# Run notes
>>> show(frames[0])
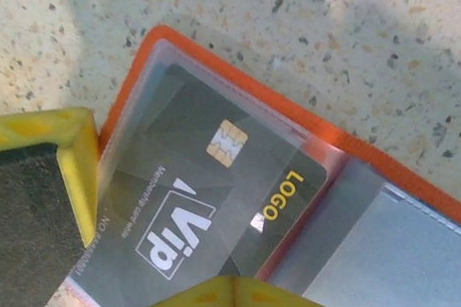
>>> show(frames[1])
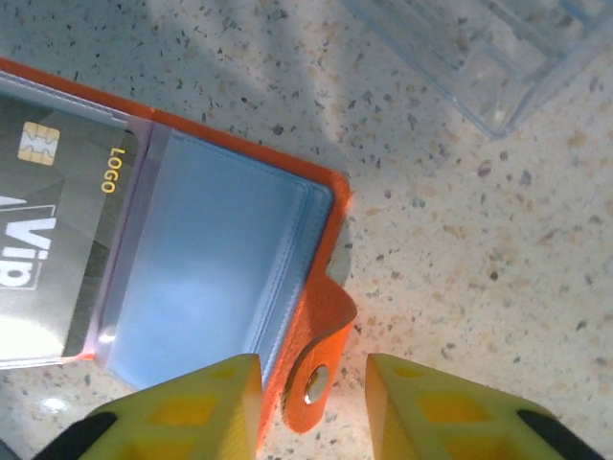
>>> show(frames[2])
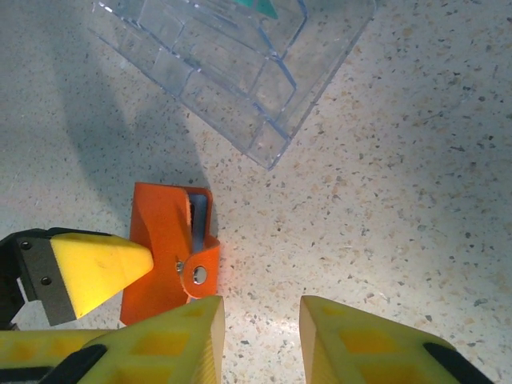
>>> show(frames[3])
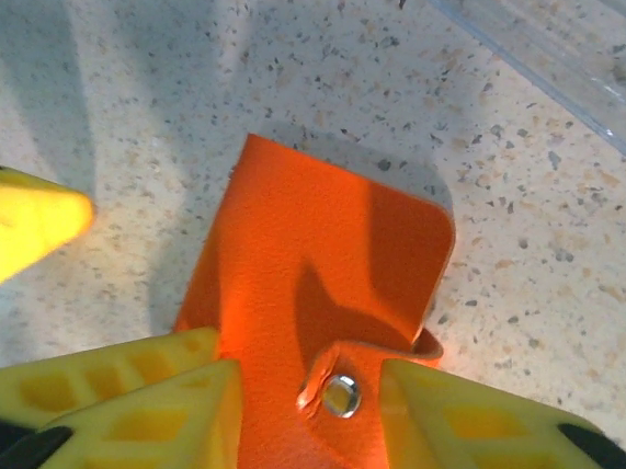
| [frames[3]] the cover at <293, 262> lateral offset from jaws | 0.4 centimetres left |
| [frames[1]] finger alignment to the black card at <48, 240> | 8.6 centimetres left and 1.7 centimetres up |
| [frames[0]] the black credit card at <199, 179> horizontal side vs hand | Left |
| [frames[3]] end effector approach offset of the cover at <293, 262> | 3.1 centimetres |
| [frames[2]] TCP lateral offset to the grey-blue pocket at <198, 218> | 4.0 centimetres left |
